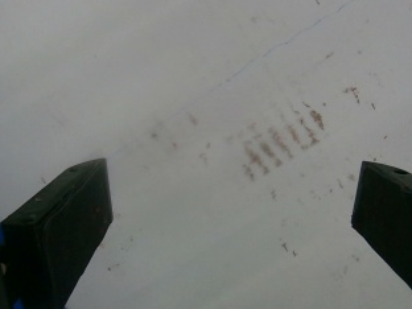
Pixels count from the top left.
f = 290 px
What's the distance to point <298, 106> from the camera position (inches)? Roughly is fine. 8
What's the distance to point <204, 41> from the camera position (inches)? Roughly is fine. 8
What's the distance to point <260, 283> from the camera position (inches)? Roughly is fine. 9
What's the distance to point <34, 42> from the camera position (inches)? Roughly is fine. 8
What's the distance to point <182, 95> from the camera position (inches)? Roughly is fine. 8
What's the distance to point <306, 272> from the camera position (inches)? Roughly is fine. 9
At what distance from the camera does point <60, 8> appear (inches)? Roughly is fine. 7
